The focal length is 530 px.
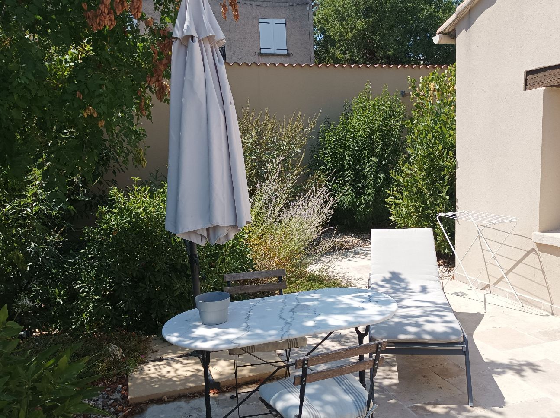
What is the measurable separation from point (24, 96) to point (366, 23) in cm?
2243

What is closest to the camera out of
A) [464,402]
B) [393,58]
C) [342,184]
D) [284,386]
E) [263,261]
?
[284,386]

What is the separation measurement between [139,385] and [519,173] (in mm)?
4383

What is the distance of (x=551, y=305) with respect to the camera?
5.38 meters

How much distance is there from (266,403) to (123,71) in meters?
2.47

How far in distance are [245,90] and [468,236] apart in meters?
5.31

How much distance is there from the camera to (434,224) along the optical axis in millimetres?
7762

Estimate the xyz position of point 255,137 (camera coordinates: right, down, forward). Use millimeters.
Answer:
(-425, -1268, 9333)

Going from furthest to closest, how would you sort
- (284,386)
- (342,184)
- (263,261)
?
(342,184)
(263,261)
(284,386)

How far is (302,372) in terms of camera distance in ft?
8.50

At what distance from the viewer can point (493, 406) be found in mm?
3612

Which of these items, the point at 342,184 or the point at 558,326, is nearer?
the point at 558,326

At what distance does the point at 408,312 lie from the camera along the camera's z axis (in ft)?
14.5

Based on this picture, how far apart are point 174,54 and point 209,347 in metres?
1.95

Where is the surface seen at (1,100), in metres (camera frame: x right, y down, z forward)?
(-1.61, -0.63, 3.09)

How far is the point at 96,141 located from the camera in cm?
383

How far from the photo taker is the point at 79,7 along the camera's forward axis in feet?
11.6

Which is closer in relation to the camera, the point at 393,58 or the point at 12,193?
the point at 12,193

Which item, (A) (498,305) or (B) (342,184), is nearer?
(A) (498,305)

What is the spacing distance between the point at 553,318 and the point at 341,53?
20.7 meters

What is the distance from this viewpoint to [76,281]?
516 centimetres

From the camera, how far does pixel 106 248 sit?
5.06m

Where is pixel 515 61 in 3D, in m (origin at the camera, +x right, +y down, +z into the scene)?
(2.53, -1.59, 5.65)
